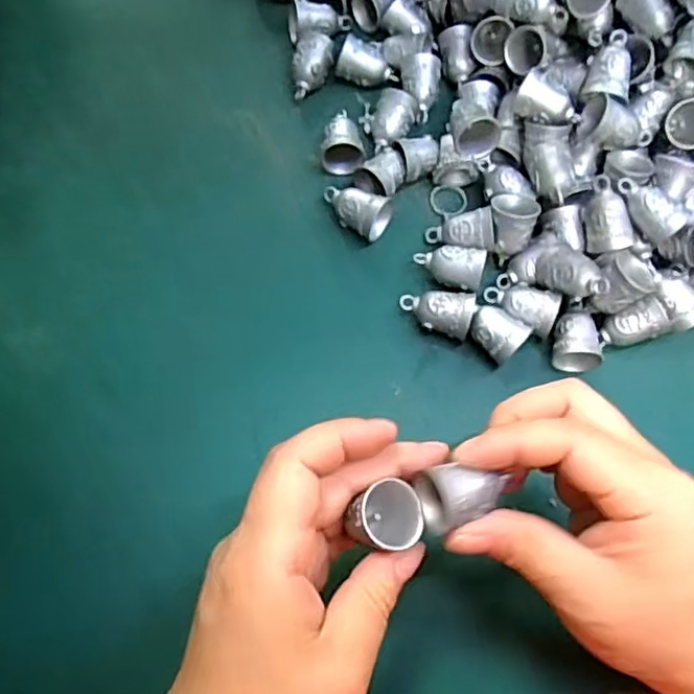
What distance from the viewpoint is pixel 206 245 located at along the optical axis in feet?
1.154

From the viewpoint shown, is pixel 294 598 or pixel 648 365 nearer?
pixel 294 598

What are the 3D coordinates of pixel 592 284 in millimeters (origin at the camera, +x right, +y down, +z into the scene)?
(120, -30, 311)

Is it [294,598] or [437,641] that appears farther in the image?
[437,641]

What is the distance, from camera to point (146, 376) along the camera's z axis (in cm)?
33.2

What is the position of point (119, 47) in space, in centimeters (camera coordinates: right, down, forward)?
(-13.9, -18.3, 38.9)

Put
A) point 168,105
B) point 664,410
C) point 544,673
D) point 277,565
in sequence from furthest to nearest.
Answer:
point 168,105 → point 664,410 → point 544,673 → point 277,565

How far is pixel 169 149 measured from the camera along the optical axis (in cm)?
36.7

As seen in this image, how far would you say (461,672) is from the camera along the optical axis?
287mm

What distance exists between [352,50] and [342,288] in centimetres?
14.3

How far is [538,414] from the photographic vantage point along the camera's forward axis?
240 mm

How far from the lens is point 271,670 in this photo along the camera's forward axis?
0.189 metres

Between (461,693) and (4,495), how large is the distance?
23.4cm

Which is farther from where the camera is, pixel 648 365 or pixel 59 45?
pixel 59 45

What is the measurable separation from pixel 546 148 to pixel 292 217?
0.465 feet

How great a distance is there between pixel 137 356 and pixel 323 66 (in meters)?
0.200

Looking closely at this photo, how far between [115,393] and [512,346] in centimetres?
20.4

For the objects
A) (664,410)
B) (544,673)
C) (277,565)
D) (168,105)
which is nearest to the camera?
(277,565)

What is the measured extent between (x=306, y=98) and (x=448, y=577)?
0.917ft

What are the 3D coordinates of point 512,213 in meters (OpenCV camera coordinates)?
(0.085, -0.069, 0.327)

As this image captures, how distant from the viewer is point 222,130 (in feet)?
1.221

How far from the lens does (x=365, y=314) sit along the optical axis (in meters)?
0.341

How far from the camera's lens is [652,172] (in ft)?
1.107
